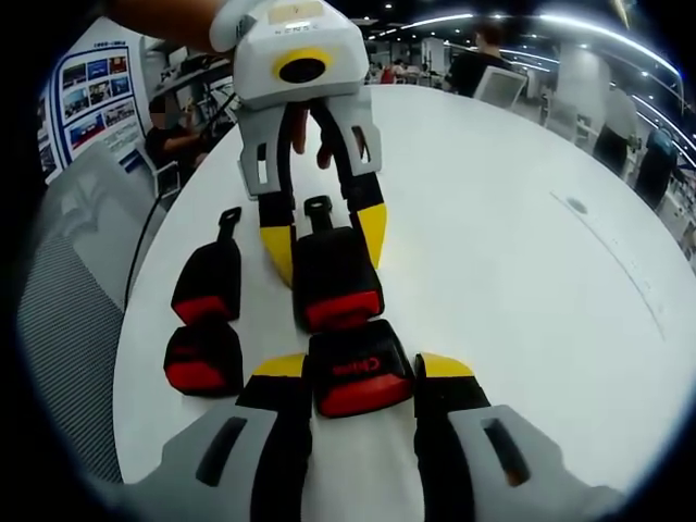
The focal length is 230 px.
Along the camera's viewing axis, pixel (178, 248) is 0.218 metres out.
The distance from the camera to pixel (401, 376) is 0.100 metres.
A string stretched from pixel (401, 376) to pixel (178, 248) would measure 0.270 metres.
The nearer to the camera, of pixel (508, 285) and pixel (406, 377), is pixel (406, 377).
In the real scene, pixel (337, 92) and pixel (533, 179) are separated by 0.335 metres, point to point.
Pixel (533, 179) sits deeper in the scene than pixel (337, 92), by 0.155 metres.
